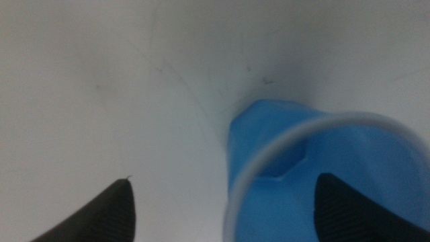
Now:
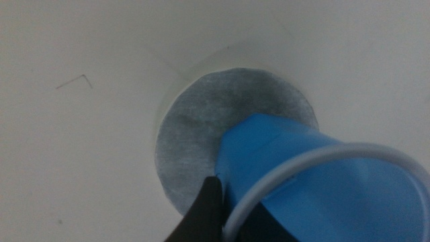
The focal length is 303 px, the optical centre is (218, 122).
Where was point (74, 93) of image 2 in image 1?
out of view
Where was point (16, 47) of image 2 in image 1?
out of view
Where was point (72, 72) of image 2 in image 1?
out of view
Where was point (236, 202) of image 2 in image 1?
on the gripper
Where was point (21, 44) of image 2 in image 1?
out of view
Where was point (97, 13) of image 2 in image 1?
out of view
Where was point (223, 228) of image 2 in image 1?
on the gripper
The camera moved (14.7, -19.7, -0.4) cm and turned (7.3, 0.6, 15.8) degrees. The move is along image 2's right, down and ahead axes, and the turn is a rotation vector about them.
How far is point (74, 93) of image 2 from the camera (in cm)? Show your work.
Same point in image 1: out of view, so can't triangulate
Estimated depth ≈ 15.6 cm
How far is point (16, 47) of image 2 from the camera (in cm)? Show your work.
Same point in image 1: out of view, so can't triangulate
Estimated depth ≈ 14.8 cm
